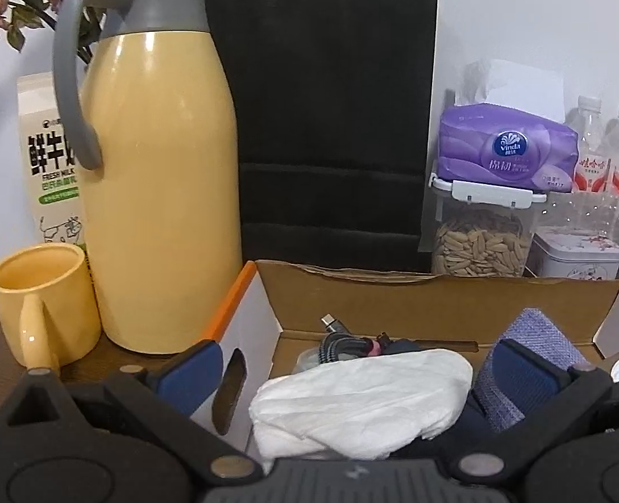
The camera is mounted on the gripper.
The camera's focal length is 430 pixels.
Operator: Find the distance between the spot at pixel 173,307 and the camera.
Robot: 317 millimetres
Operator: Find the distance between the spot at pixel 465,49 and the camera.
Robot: 440 millimetres
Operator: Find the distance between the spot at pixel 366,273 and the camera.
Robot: 327 millimetres
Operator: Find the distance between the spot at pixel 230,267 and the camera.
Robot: 347 millimetres
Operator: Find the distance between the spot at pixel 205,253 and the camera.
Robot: 321 millimetres
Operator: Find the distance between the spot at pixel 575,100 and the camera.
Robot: 442 millimetres
